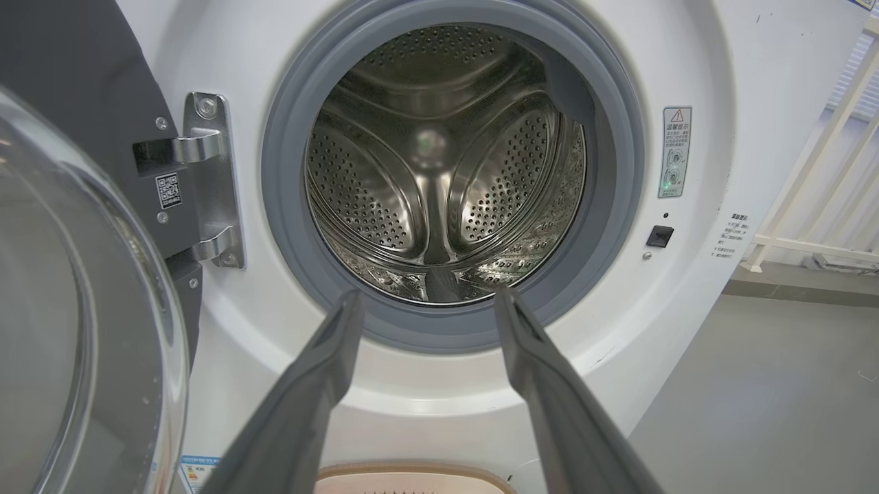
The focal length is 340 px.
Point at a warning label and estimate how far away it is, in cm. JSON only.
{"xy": [676, 114], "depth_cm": 26.0}
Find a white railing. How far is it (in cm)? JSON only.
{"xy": [767, 239], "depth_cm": 120.1}
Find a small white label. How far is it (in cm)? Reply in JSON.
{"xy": [196, 465], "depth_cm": 36.2}
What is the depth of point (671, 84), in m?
0.249
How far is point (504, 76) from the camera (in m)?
0.503
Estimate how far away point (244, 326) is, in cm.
29.5
